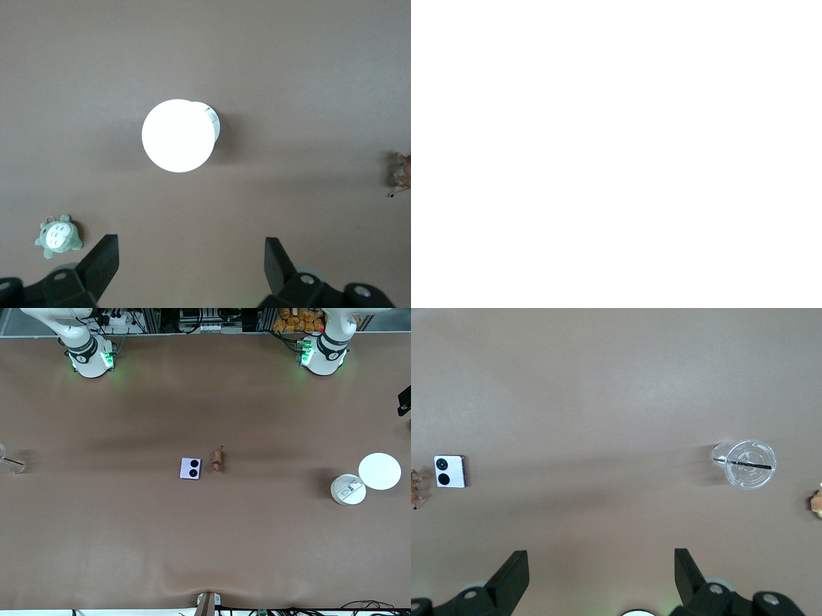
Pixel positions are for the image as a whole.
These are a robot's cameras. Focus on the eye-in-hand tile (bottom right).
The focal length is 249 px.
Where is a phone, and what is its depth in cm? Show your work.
Pixel: (451, 470)
Opposite edges: (451, 455), (451, 487)
Span in pixels = 487 - 455 = 32 px
Real span ~ 8.7 cm
Distance = focal length * real span / span in pixels = 249 * 8.7 / 32 = 67.7 cm
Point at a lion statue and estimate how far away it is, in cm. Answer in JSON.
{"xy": [413, 489], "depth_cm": 65.8}
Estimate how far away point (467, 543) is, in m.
0.70
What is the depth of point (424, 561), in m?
0.72
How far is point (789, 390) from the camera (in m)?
0.58
